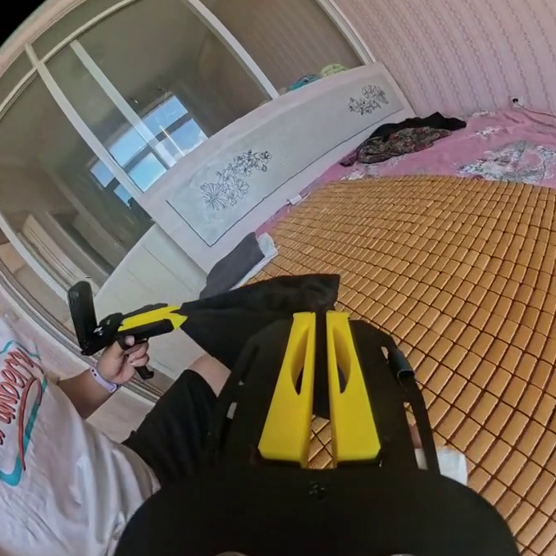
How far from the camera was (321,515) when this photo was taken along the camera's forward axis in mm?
31

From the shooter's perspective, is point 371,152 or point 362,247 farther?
point 371,152

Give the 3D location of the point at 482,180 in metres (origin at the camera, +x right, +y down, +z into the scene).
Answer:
(0.551, -0.303, 0.448)

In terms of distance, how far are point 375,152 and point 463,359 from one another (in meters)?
1.119

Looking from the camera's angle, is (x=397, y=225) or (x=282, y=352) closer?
(x=282, y=352)

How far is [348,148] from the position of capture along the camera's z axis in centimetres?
126.3

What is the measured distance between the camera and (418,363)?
267 mm

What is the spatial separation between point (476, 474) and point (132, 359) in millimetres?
517

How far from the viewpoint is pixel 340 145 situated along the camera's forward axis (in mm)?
1248

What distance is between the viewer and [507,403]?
149 millimetres

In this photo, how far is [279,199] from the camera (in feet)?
4.037

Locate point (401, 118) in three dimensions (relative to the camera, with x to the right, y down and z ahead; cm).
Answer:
(81.3, -118.8, 128.5)

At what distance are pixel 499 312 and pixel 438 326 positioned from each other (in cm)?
10.2

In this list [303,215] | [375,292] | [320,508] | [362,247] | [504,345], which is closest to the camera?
[320,508]

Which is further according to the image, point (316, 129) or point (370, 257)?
point (316, 129)

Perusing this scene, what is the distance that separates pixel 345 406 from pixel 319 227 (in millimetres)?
776

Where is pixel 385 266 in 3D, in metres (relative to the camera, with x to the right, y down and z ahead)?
(0.228, -0.028, 0.453)

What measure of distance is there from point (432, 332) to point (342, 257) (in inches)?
12.86

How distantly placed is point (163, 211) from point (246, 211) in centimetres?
42.6

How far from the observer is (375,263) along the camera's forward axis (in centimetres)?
47.9

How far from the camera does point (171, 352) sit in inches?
53.90

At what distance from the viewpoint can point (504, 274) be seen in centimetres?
25.9

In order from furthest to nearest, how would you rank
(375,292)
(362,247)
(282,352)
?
(362,247), (375,292), (282,352)
